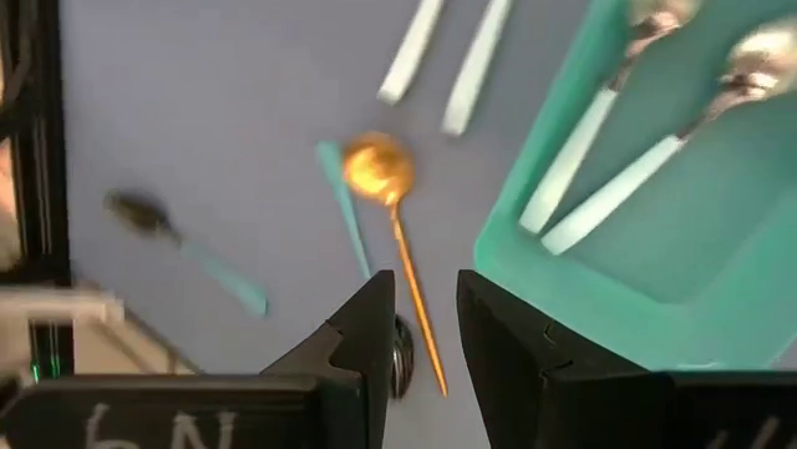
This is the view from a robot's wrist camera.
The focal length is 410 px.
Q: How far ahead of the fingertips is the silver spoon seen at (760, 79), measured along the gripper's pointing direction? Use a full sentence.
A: Measured along the approach axis, the fingertips are short of the silver spoon seen at (760, 79) by 96 millimeters.
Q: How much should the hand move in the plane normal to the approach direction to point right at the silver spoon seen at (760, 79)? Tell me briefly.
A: Go 153 millimeters right and 52 millimeters up.
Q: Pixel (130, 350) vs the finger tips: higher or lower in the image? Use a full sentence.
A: In the image, pixel (130, 350) appears lower than the finger tips.
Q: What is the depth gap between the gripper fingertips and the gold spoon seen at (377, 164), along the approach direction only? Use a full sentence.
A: Depth-wise, along the approach, the gold spoon seen at (377, 164) lies in front of the fingers by 164 millimeters.
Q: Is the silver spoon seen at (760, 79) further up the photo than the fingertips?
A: Yes.
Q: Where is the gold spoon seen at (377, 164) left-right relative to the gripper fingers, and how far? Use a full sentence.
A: The side offset from the fingertips to the gold spoon seen at (377, 164) works out to 23 millimeters left.
